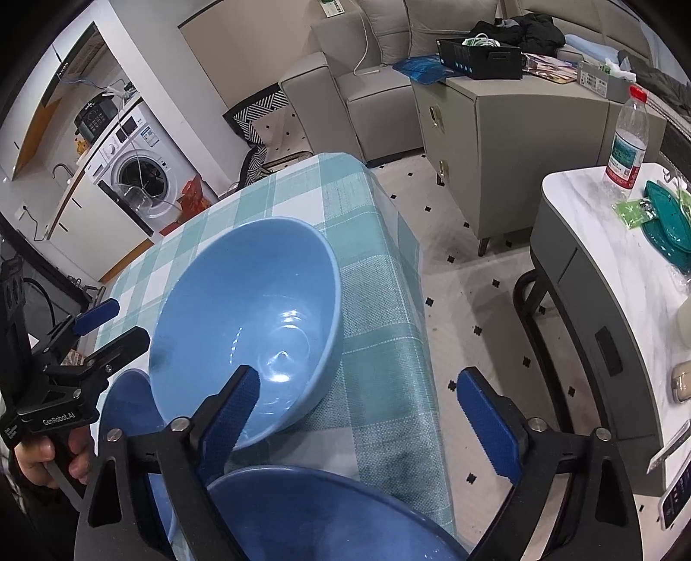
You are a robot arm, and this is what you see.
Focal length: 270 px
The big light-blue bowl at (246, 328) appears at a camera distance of 22 cm.
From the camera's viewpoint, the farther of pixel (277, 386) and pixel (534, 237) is pixel (534, 237).
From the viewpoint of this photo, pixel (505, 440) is 6 cm away.
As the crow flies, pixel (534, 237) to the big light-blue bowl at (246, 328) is 50 cm.
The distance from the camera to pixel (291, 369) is 21 cm.
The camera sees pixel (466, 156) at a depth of 47 cm.
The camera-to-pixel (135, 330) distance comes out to 13 cm.
